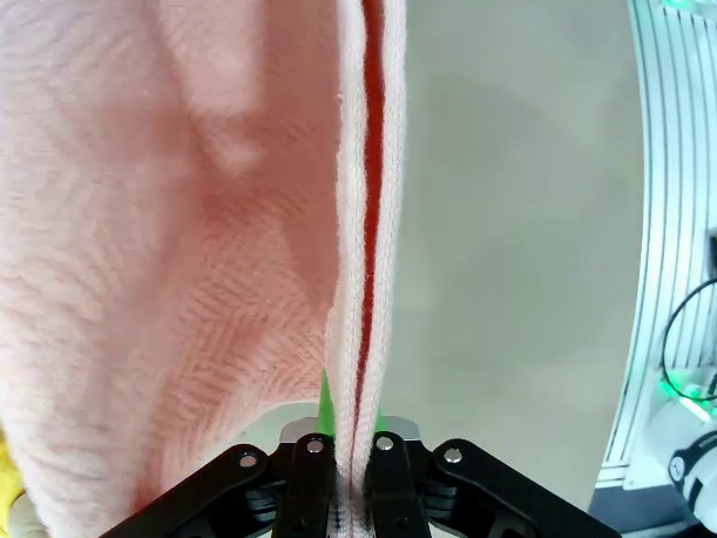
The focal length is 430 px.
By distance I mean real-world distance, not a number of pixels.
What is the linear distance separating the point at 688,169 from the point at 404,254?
0.48 meters

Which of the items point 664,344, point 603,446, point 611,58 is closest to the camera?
point 611,58

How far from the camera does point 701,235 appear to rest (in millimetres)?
522

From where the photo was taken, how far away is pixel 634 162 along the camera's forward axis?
1.315 ft

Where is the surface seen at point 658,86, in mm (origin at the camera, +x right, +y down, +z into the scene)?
(457, -280, 492)

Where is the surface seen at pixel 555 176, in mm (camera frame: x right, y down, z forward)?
(213, -100, 421)

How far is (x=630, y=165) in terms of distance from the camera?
15.83 inches

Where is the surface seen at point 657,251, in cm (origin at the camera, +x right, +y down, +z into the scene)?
(45.7, -2.8, 53.9)

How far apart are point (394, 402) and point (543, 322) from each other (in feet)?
0.65

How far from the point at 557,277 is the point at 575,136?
0.16 metres

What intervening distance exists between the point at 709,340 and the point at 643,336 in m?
0.15

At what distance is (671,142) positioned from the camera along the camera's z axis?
50.6 cm

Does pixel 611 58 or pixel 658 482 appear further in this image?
pixel 658 482

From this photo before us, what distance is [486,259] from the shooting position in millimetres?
448

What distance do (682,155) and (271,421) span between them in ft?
2.35

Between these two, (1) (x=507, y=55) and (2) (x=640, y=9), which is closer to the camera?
(1) (x=507, y=55)

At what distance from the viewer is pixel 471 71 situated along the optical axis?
16.33 inches

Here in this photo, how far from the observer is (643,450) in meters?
0.58

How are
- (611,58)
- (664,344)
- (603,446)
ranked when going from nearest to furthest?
1. (611,58)
2. (603,446)
3. (664,344)

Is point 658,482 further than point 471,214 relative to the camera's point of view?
Yes

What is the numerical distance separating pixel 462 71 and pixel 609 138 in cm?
18.0

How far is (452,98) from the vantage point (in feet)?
1.39

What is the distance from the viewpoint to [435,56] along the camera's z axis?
0.42 m
